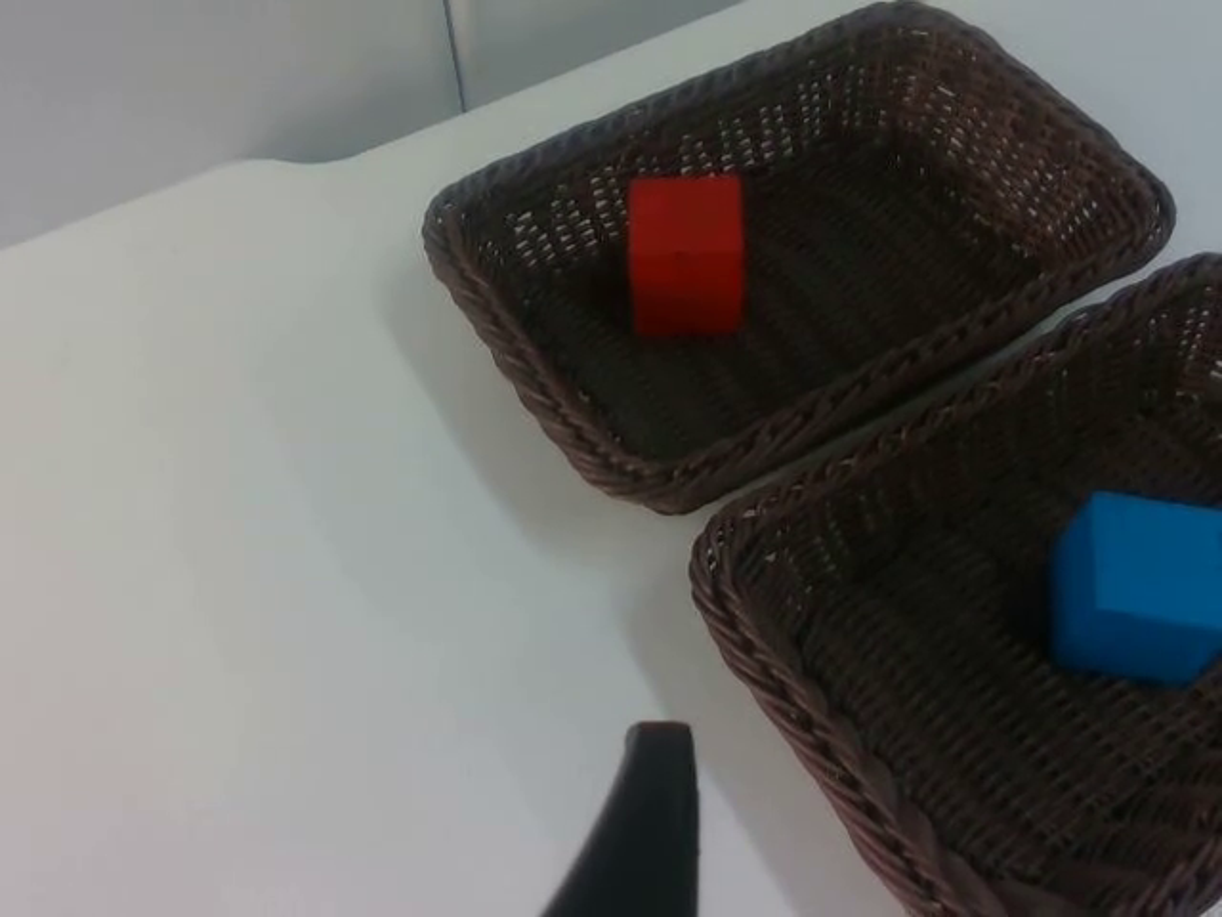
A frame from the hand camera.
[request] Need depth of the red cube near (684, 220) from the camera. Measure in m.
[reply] 0.501 m.
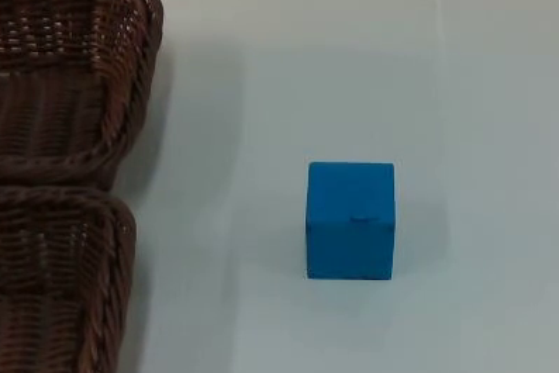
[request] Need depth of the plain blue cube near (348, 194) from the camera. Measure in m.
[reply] 0.475 m.
